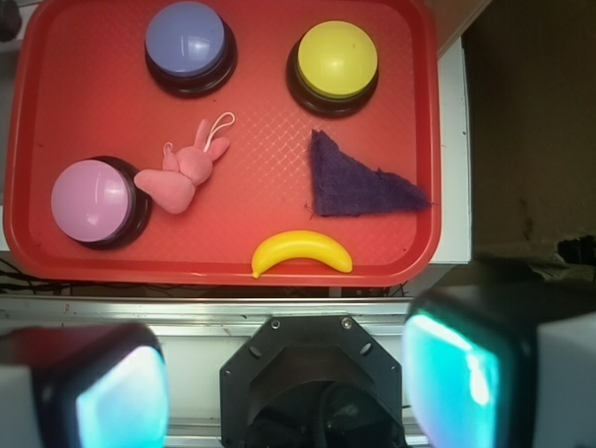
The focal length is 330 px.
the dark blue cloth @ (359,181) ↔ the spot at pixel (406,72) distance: 5.2 inches
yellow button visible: Yes
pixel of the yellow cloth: Not in frame
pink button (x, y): (92,200)
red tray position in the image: (66,114)
